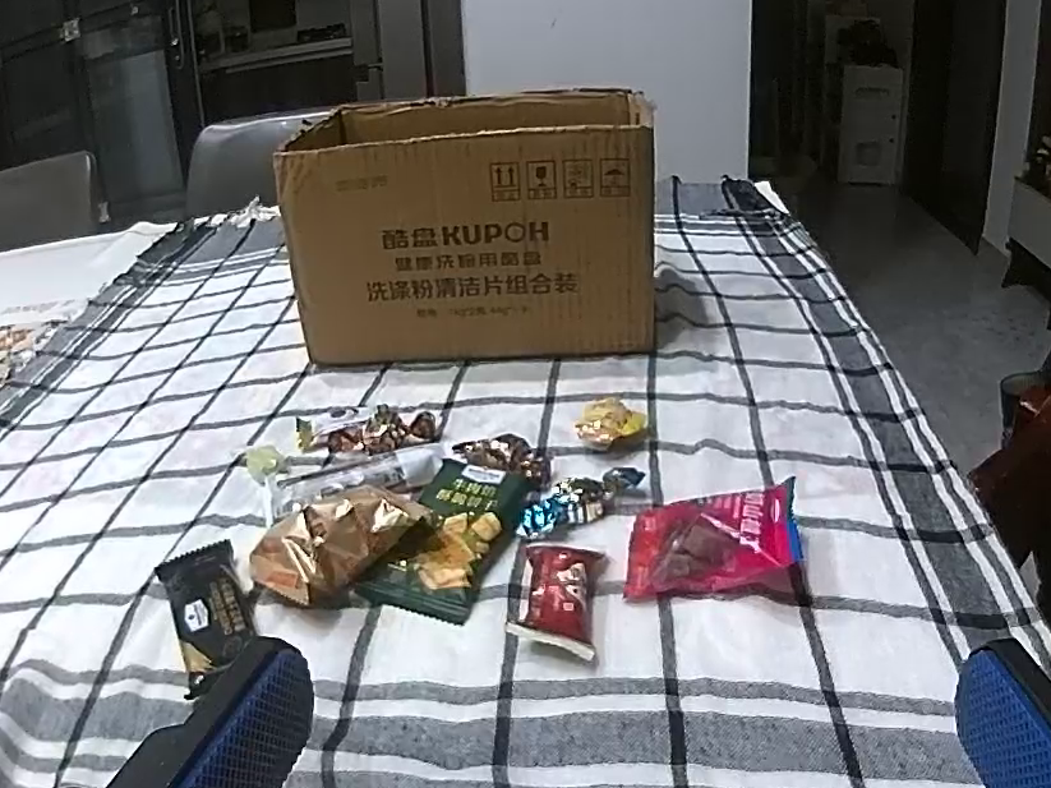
<question>After a horizontal flip of the picture, would the small red packet @ (559, 598) sit further to the right or left than the black bar packet @ (211, 611)?</question>
<answer>left</answer>
<question>If the photo were rotated 180 degrees, which side of the pink packet @ (711, 543) would the black bar packet @ (211, 611) be on, right or left?</question>
<answer>right</answer>
